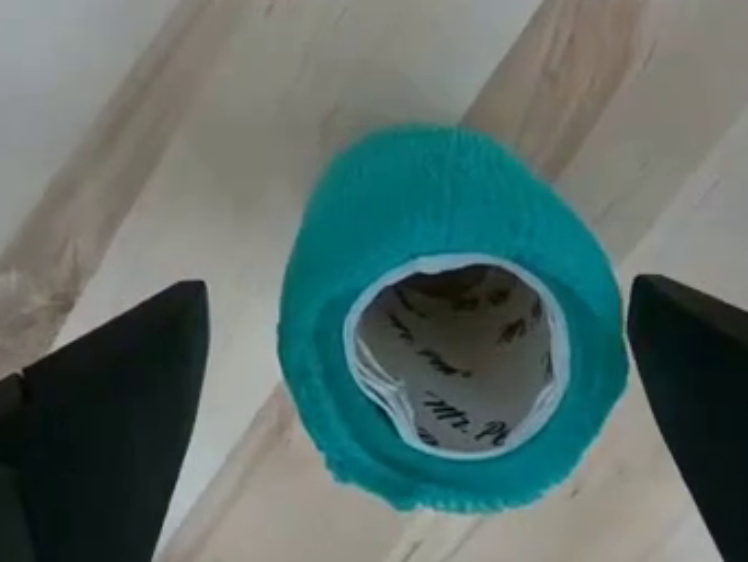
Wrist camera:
How should the TCP move vertically in its camera image, up or down, to point straight at the blue tape roll at pixel (424, 194)?
up
where's the teal-green tape roll at pixel (452, 354) from the tool tip, lateral vertical and depth
(Unit: centimeters) Digits only. Use signs: + is left and up and forward.
-0.3, -0.9, 0.5
how far sideways is the blue tape roll at pixel (424, 194) from the tool tip
(Unit: centimeters) Digits only. Use signs: + is left.
0.3
